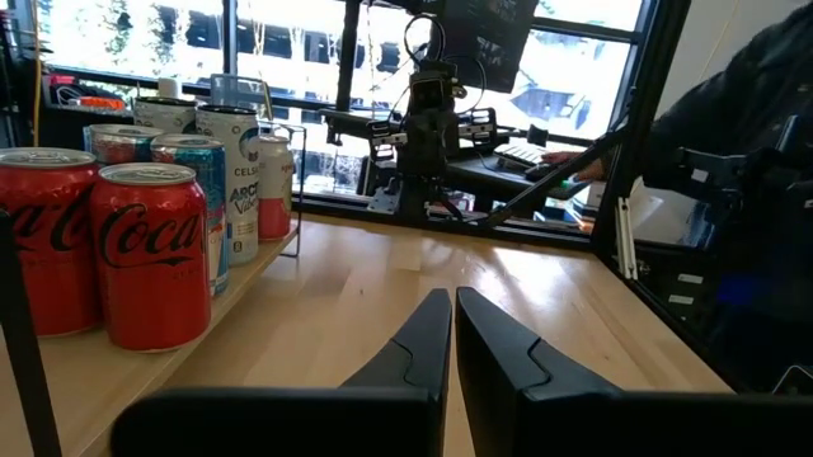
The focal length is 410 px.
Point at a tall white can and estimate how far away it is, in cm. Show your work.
Position in the image: (226, 122)
Opposite edges: (224, 106), (250, 260)
Size in pixels = sqrt((250 - 224)^2 + (260 - 106)^2) = 156 px
True size: about 15.7 cm
Depth = focal length * true size / size in pixels = 410 * 15.7 / 156 = 41.3 cm
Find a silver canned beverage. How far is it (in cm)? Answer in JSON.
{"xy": [165, 113], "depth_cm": 37.6}
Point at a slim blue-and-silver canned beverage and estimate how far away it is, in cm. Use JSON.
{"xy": [193, 151], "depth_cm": 31.9}
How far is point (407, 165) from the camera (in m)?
0.714
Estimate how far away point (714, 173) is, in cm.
74.6
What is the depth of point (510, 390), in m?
0.062
